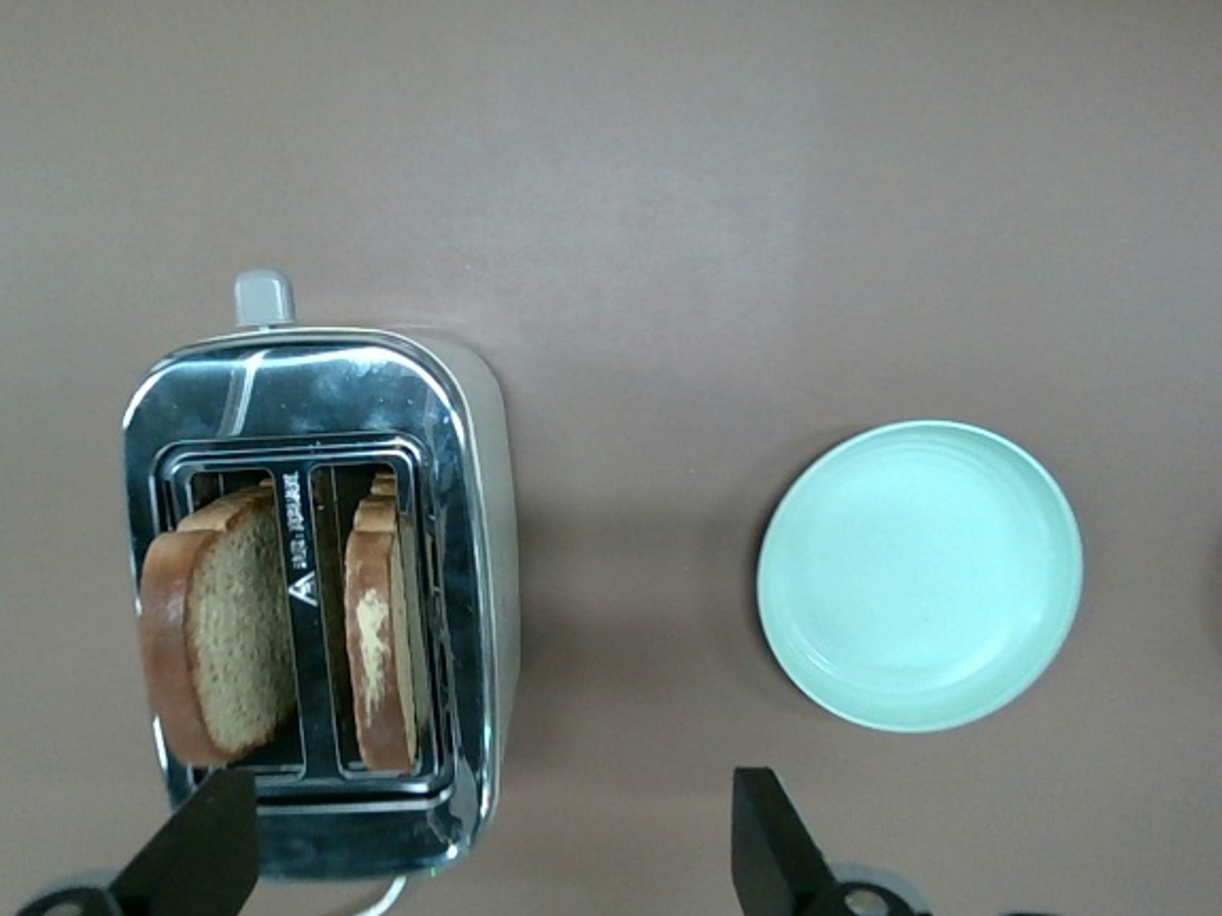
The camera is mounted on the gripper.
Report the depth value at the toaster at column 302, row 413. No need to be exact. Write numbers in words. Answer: Three hundred thirty-six millimetres
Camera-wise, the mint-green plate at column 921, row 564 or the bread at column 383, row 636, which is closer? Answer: The bread
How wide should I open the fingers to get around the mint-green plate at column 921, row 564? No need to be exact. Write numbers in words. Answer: One hundred ninety-eight millimetres
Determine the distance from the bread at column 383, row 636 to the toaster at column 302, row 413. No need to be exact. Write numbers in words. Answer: Ninety-eight millimetres
